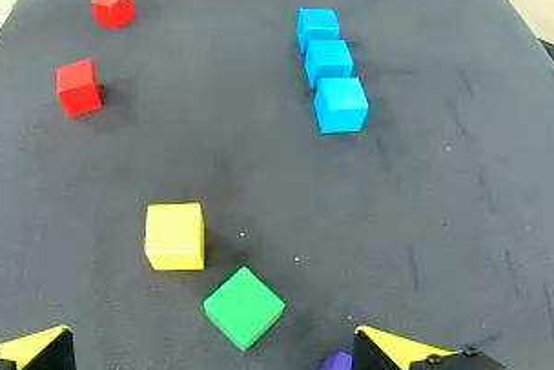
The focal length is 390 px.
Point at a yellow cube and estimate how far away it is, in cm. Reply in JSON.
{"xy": [172, 225], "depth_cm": 21.0}
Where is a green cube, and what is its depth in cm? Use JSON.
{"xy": [245, 307], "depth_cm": 18.8}
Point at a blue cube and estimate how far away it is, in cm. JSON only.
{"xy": [343, 102], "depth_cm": 25.1}
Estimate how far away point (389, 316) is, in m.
0.209
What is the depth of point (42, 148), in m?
0.280
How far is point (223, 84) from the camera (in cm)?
30.2
